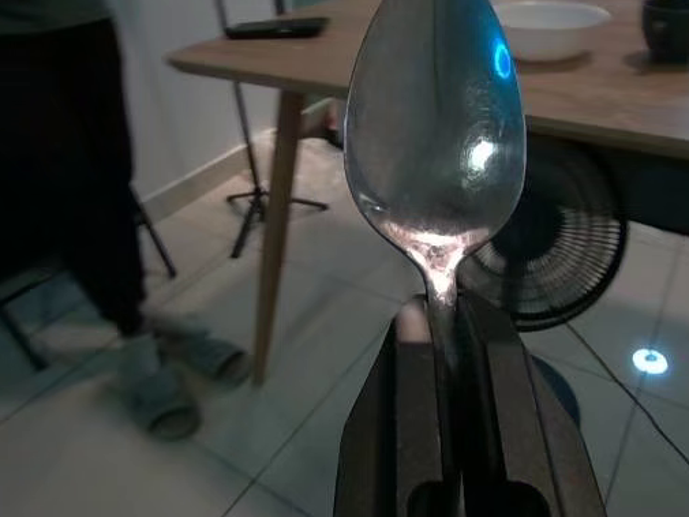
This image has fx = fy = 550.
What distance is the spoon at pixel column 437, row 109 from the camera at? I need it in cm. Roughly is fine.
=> 12 cm.
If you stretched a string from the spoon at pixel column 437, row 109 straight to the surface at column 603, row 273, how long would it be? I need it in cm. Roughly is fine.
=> 74 cm.
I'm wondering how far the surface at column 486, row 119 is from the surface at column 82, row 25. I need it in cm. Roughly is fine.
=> 104 cm.
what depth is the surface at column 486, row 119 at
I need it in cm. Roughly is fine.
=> 12 cm.
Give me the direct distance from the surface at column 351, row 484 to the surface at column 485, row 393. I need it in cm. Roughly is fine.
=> 2 cm.
